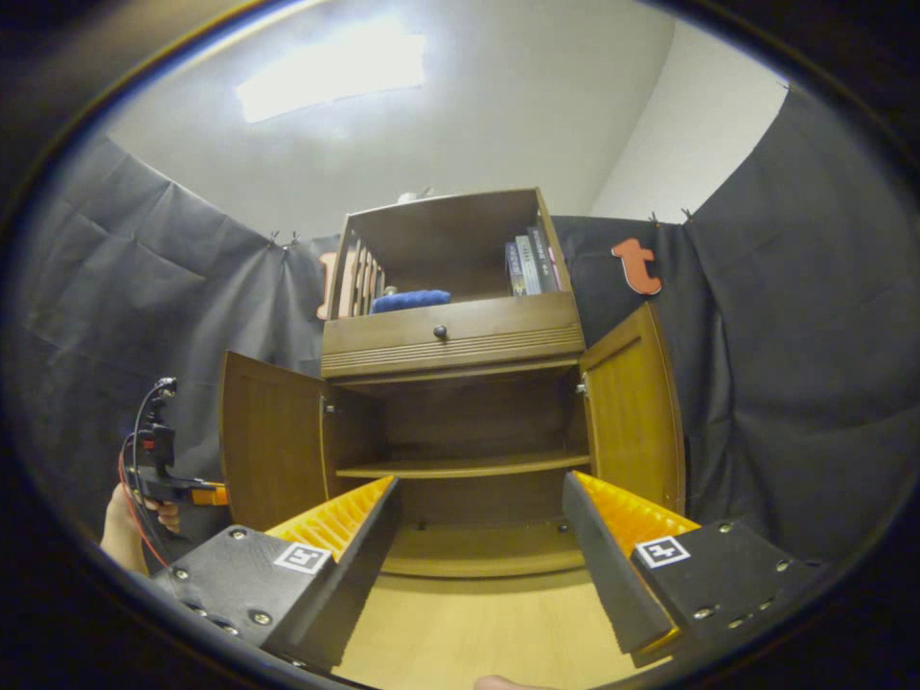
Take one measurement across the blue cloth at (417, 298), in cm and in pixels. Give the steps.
True size ≈ 18.5 cm
Edge pixels: (372, 305), (451, 294)
Size in pixels = √((451 − 372)² + (305 − 294)²) = 80 px
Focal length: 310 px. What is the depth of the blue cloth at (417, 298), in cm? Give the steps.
Depth = focal length × true size / size in pixels = 310 × 18.5 / 80 = 71.7 cm
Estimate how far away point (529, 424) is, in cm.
89.0
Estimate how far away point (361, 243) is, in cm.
92.8
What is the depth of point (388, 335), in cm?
62.2
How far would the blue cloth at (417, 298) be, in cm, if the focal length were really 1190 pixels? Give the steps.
Depth = focal length × true size / size in pixels = 1190 × 18.5 / 80 = 275.2 cm
